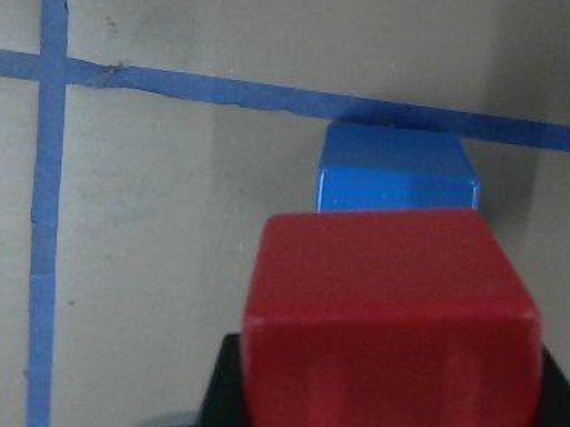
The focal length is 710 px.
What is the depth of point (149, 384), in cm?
29.5
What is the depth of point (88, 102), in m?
0.266
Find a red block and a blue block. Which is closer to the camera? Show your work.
Red block: at (392, 332), depth ~ 12.1 cm
Blue block: at (375, 168), depth ~ 21.8 cm
Comparison: 12.1 < 21.8
Closer: red block
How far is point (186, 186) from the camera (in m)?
0.273
